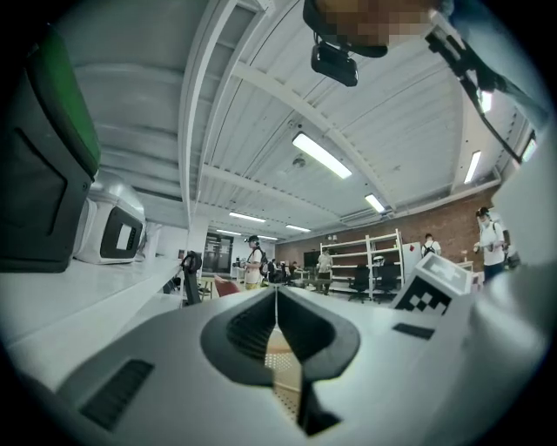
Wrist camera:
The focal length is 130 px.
Prompt: The spot at (268, 151) — depth? Measure in centimeters. Number only.
Response: 205

Prompt: Depth estimate for the spot at (245, 173), please. Measure in centimeters. Number only.
Response: 264

Prompt: How far apart, point to point, are the spot at (187, 213) and the spot at (223, 231)? Measure in centimeters. Number only.
Response: 452

Prompt: Camera distance of the spot at (365, 205)? Measure in centimeters. Number only.
Response: 375

Prompt: In this image, which is closer: the spot at (223, 231) or the spot at (187, 213)?
Response: spot at (187, 213)

Prompt: Could you estimate how far the spot at (316, 235) is from the camera? Measure in centimeters. Number only.
Response: 582

Prompt: How distant is the spot at (212, 179) from the spot at (268, 151)? Measure in centimeters. Number only.
Response: 155

